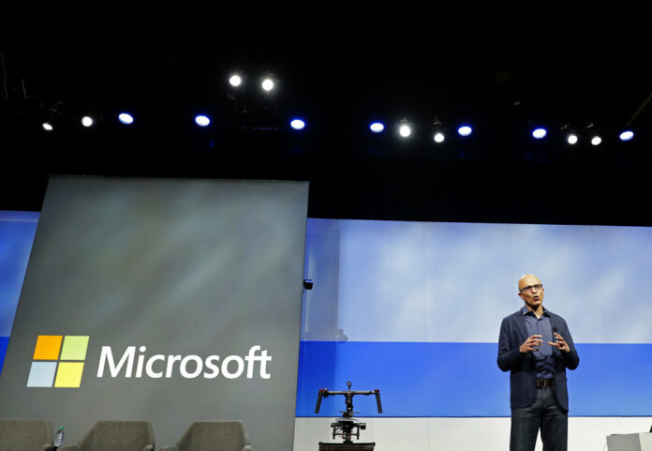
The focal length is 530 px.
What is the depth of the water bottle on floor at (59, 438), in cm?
487.5
